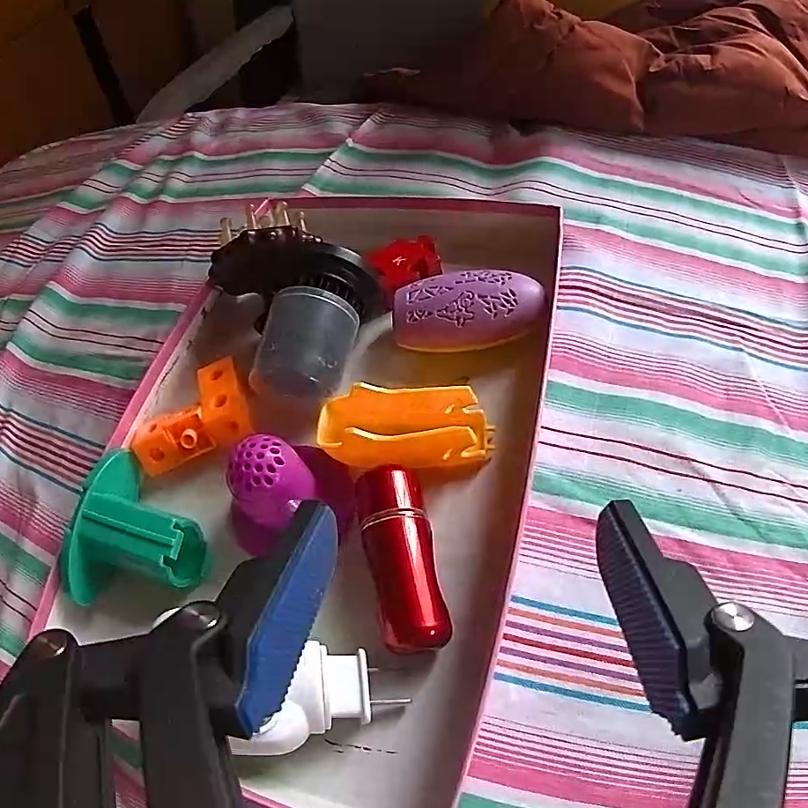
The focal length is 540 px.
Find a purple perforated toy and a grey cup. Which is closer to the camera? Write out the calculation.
Purple perforated toy: pixel (266, 481), depth ≈ 18.9 cm
Grey cup: pixel (305, 335), depth ≈ 22.9 cm
Depths: 18.9 < 22.9
Answer: purple perforated toy
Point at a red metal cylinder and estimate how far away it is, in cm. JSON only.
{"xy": [403, 564], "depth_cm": 18.2}
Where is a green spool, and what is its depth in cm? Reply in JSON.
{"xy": [133, 538], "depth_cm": 18.0}
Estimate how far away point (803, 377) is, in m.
0.248
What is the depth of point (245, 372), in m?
0.272
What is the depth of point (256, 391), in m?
0.239
